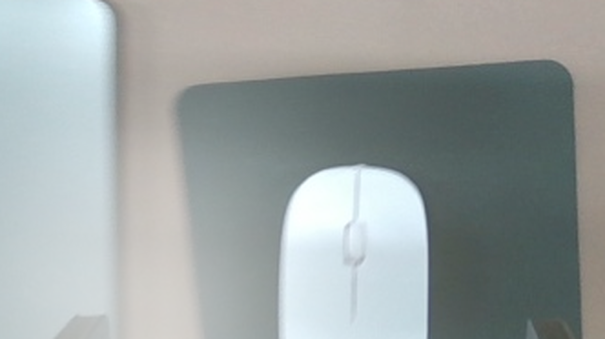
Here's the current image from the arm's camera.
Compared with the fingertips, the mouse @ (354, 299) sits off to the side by 6 mm to the right.
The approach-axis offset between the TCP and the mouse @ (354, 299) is 110 mm.
